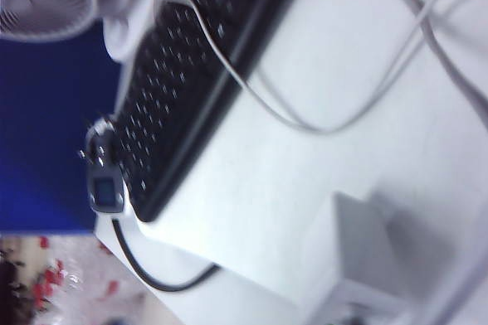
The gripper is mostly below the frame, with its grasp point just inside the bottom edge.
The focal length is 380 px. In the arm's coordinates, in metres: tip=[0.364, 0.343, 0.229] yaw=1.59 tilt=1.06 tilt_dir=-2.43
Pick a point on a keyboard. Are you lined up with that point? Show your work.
Keyboard: at (181, 91)
Going straight down, the gripper lands at: (463, 292)
Error right in the picture ≈ -0.224 m
Error up in the picture ≈ 0.159 m
Picture right, in the arm's axes = (cos(yaw), sin(yaw)) = (cos(1.59), sin(1.59)) = (-0.019, 1.000)
Picture up, in the arm's axes = (-sin(yaw), cos(yaw)) = (-1.000, -0.019)
Move = error right × picture right + error up × picture up = -0.224 × (-0.019, 1.000) + 0.159 × (-1.000, -0.019) = (-0.155, -0.227) m
Goal = tip + move = (0.364, 0.343) + (-0.155, -0.227) = (0.209, 0.116) m
Distance to move = √((-0.155)² + (-0.227)²) = 0.275 m
Lined up (within 0.02 m)? 0.275 ≥ 0.02, so no
